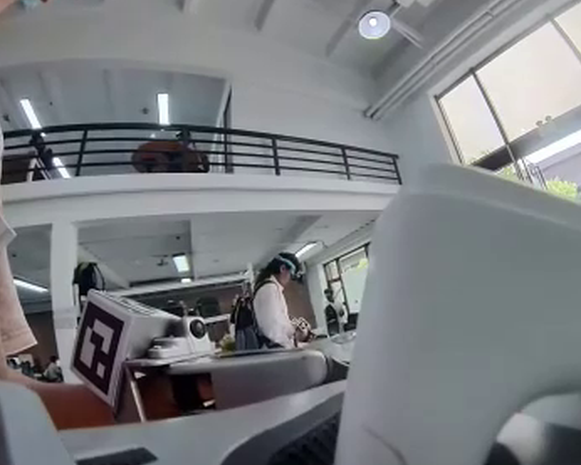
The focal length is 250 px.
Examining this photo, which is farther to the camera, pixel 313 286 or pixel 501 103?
pixel 313 286

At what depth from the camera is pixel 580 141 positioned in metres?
1.83

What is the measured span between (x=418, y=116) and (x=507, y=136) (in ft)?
5.26

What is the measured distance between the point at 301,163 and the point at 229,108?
1404 millimetres

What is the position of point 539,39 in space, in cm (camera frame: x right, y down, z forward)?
(325.4, -303.2, 200.5)

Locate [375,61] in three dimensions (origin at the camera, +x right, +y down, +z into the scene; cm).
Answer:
(141.5, -341.0, 432.2)

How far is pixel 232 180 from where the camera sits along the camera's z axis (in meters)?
3.06

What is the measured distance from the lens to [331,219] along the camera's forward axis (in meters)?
4.06

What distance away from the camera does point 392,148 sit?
174.88 inches

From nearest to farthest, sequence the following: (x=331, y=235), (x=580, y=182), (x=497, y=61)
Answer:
(x=580, y=182), (x=497, y=61), (x=331, y=235)

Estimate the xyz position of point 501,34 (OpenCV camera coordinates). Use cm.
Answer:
(274.7, -308.5, 233.7)

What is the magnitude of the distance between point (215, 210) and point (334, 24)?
3.67 metres

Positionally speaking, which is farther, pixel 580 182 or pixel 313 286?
pixel 313 286

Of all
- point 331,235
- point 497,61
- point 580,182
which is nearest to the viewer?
point 580,182

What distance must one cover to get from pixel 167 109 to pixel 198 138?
1.92m

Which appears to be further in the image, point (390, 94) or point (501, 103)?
point (390, 94)

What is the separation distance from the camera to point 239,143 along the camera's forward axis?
11.447ft

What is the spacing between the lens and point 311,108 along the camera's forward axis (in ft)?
13.56

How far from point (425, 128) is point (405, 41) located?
178.7 cm

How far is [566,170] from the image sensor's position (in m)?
2.06

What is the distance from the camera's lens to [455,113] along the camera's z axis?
3546mm

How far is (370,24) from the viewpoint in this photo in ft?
9.73

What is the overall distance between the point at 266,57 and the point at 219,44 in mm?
785
